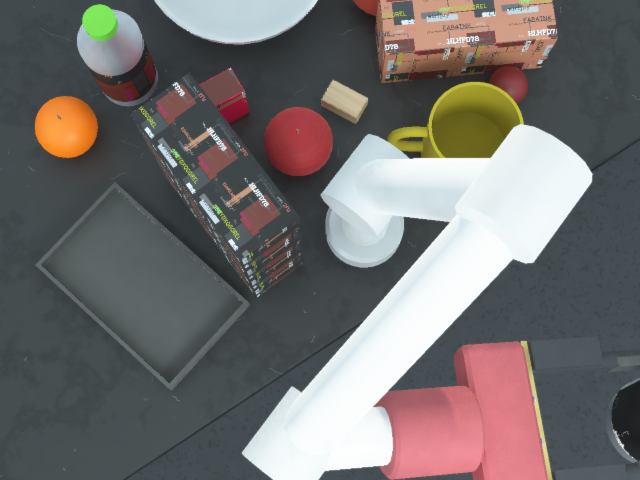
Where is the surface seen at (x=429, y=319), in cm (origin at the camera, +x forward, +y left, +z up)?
(75.9, -7.3, -5.3)

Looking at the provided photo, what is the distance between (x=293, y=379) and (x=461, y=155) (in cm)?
74.8

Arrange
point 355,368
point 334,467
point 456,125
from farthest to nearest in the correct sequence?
point 456,125 → point 334,467 → point 355,368

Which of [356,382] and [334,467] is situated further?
[334,467]

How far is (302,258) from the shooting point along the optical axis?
1119 mm

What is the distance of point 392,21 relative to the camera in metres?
1.104

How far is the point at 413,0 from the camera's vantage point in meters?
1.108

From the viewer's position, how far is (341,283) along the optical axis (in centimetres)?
114.4

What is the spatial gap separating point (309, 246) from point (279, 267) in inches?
3.22

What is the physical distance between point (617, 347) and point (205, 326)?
914mm

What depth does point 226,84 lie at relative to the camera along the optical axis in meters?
1.099

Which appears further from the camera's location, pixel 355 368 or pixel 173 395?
pixel 173 395

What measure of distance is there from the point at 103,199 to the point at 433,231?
0.333m

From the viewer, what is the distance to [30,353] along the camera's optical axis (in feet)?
3.715

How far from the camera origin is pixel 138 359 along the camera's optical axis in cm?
111.2

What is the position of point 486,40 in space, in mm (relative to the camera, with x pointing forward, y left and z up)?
(1100, -160, 192)

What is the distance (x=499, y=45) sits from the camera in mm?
1105
